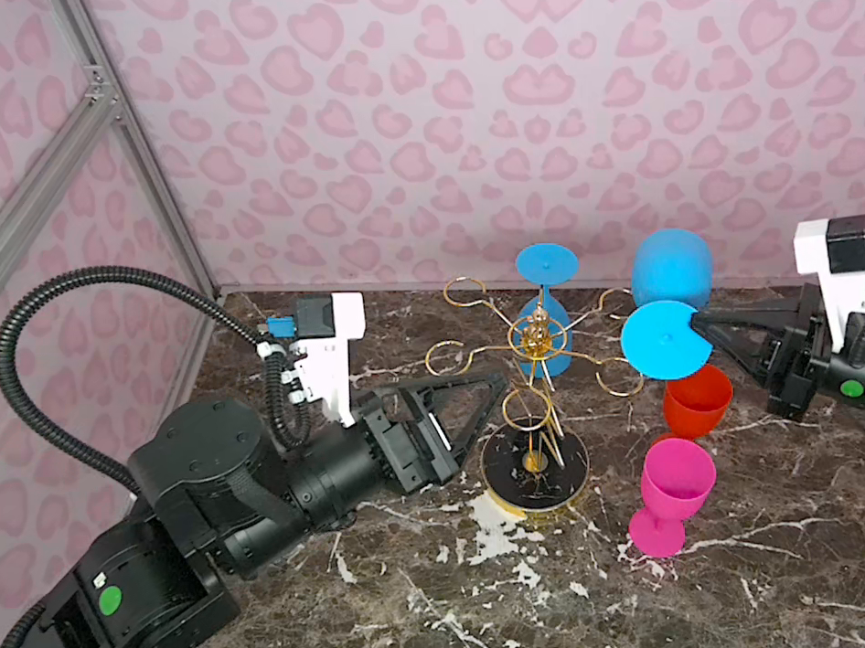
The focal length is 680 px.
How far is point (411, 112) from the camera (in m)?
1.01
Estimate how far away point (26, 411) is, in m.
0.39
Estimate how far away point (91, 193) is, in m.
0.94
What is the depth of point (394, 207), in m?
1.14
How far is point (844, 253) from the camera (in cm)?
47.0
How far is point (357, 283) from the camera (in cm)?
126.0
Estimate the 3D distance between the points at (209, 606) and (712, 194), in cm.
98.6
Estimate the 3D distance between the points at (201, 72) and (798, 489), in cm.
103.0
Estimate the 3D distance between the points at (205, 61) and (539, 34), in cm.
46.2
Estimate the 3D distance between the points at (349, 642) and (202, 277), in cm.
70.4
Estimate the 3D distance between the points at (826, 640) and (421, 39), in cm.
93.6
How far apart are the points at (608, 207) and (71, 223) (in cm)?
78.4
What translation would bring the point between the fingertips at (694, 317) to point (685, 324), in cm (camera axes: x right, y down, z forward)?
-0.7, 0.6, 0.3
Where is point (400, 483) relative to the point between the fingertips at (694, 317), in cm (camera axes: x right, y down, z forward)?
-22.2, 11.0, -12.8
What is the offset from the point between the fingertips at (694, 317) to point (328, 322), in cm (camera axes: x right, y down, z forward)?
-27.4, 0.7, -10.3
